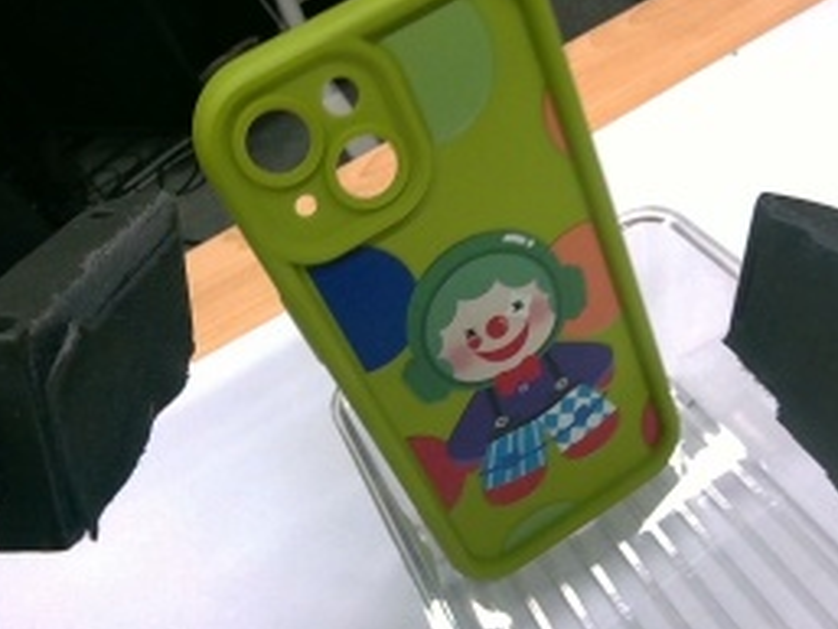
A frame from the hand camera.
the green phone case at (458, 262) - width: 7cm
